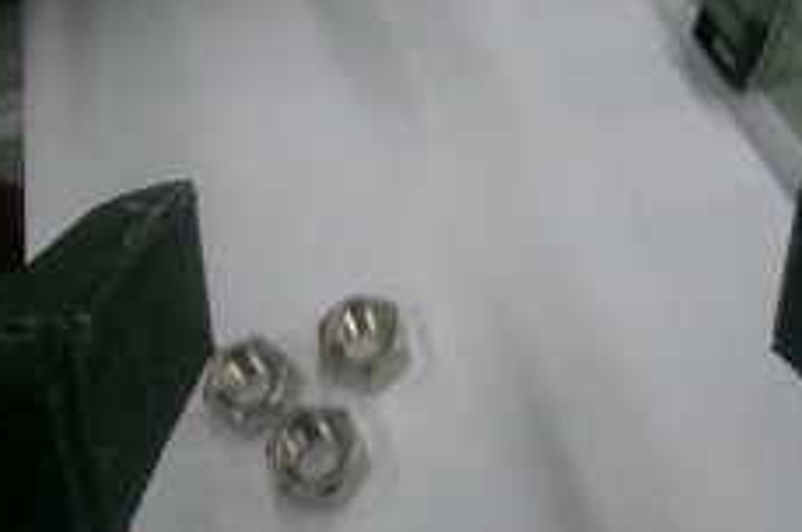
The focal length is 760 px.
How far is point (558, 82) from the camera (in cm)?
24.6
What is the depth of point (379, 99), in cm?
25.1
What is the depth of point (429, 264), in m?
0.21
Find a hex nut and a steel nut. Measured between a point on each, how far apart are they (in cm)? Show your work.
Hex nut: at (313, 449), depth ~ 18.5 cm
Steel nut: at (253, 379), depth ~ 19.6 cm
Difference in the image plane ~ 2.3 cm
Depth difference = 19.6 - 18.5 = 1.1 cm
Total distance = sqrt(difference in the image plane**2 + depth difference**2) = sqrt(2.3**2 + 1.1**2) = 2.5 cm
